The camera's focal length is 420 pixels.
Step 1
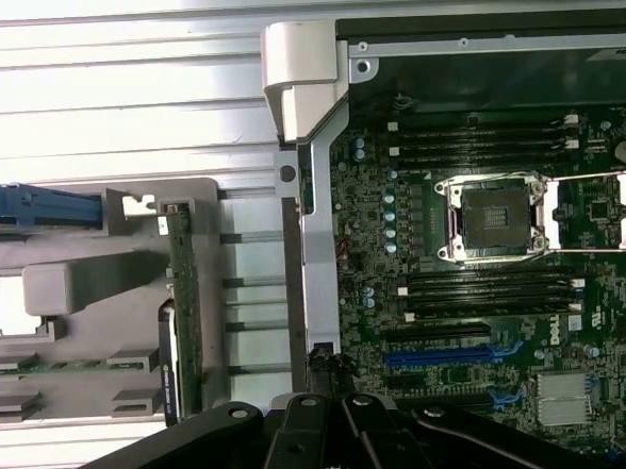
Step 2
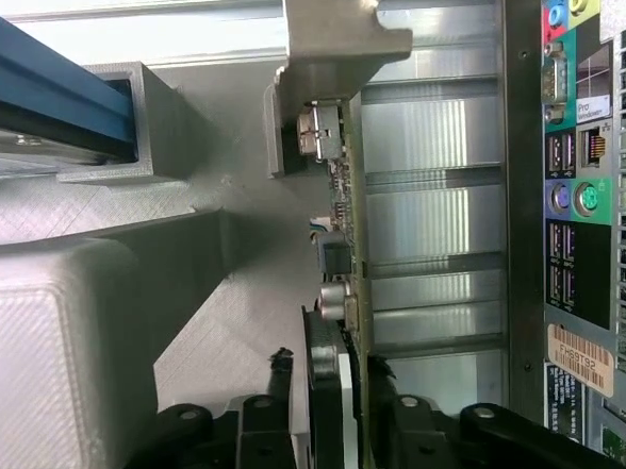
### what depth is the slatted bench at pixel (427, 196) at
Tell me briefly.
Somewhere near 191mm.

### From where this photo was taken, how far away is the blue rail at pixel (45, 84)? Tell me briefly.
Looks like 95mm.

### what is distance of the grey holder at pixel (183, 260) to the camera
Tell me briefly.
That's 118mm.

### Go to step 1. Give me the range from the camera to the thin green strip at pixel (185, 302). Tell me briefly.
It's about 311mm away.

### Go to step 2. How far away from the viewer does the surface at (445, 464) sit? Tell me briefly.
I'd say 76mm.

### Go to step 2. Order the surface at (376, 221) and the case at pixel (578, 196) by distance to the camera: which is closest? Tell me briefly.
Should be the case at pixel (578, 196).

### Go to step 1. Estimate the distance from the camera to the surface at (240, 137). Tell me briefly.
About 370mm from the camera.

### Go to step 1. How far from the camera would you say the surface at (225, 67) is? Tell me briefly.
It's roughly 368mm from the lens.

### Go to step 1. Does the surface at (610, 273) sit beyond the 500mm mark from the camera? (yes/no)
No.

